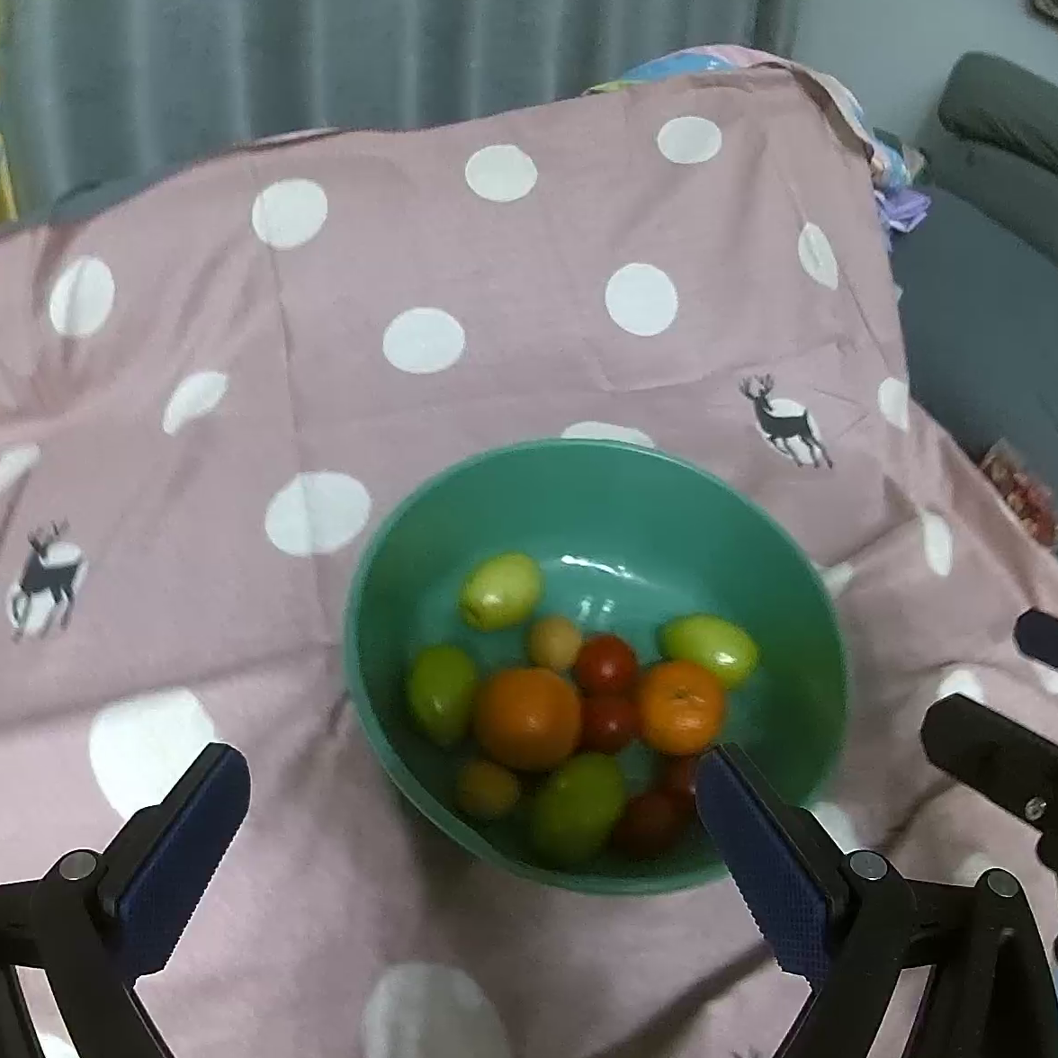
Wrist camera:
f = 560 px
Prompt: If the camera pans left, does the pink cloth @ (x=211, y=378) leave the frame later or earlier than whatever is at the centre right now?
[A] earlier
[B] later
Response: B

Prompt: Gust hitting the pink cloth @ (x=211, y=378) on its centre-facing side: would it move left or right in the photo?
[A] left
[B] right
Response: A

